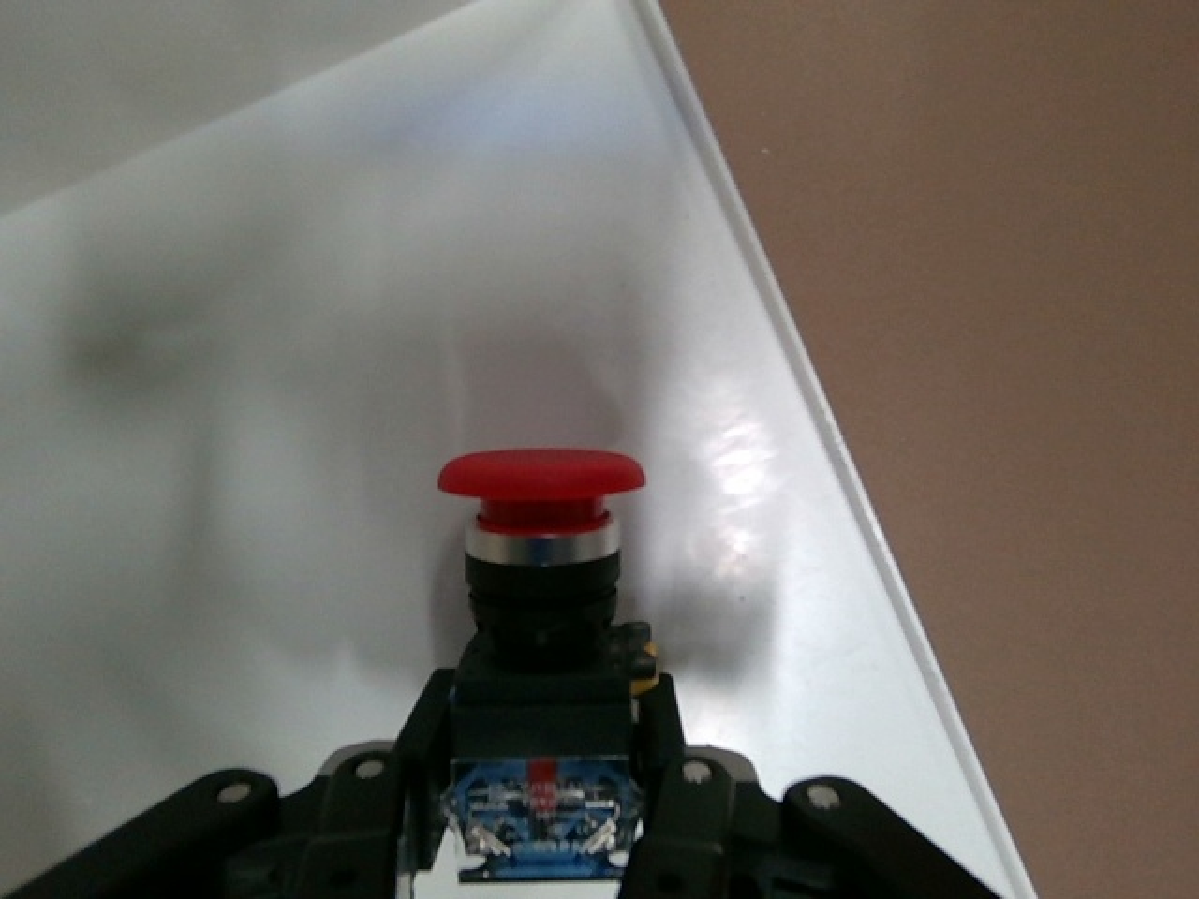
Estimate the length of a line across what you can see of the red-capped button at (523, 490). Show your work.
Physical size ≈ 3.3 cm
Endpoints: (446, 490), (624, 490)
Size in pixels = 624 − 446 = 178 px
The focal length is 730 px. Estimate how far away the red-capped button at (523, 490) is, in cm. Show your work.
Depth = focal length × physical size / size in pixels = 730 × 3.3 / 178 = 13.5 cm
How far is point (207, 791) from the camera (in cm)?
10.8
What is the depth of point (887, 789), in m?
0.179
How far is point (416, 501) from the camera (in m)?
0.172
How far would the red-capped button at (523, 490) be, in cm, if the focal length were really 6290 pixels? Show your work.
Depth = focal length × physical size / size in pixels = 6290 × 3.3 / 178 = 116.6 cm
